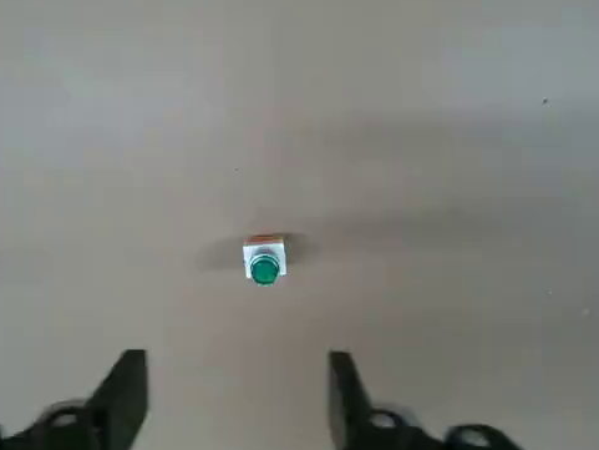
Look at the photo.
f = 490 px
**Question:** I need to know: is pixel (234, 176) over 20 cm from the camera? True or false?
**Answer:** True

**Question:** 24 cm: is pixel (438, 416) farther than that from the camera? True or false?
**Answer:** True

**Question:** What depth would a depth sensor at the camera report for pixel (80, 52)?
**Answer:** Around 41.7 cm.

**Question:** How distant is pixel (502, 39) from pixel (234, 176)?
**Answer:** roughly 27.2 cm

